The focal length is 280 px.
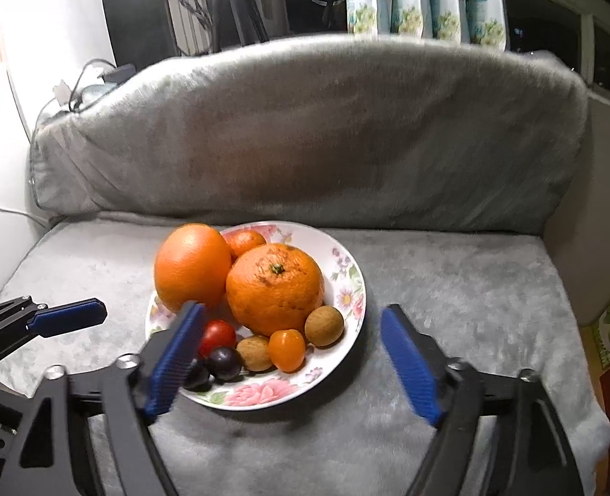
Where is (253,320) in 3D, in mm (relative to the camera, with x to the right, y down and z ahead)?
(-35, 50, 185)

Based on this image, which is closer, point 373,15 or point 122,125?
point 122,125

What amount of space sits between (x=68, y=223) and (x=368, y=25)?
24.80 inches

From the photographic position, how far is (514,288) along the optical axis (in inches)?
8.20

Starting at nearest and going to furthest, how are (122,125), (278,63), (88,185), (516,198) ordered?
(278,63) < (516,198) < (122,125) < (88,185)

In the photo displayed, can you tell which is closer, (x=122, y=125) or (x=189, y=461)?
(x=189, y=461)

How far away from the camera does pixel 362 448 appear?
0.14 m

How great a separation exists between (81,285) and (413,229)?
1.385 feet

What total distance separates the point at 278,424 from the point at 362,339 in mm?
91

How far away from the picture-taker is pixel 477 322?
195 mm

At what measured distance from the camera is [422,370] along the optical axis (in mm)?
78

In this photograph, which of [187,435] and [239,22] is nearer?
[187,435]

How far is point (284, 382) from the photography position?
0.542ft

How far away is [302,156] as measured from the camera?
25.2 cm

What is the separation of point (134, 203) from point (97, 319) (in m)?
0.26

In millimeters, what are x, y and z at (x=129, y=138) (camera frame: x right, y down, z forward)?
(-206, -127, 260)

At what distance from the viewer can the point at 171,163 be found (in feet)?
0.90

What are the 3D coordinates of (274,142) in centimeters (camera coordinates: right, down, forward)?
(-2.8, -9.9, 24.5)

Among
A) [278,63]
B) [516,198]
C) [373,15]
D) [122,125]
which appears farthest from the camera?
[373,15]

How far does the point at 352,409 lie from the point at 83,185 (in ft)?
1.65

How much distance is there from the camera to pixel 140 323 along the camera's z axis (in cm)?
23.4

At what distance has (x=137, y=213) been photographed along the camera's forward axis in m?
0.37

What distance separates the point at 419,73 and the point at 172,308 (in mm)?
278
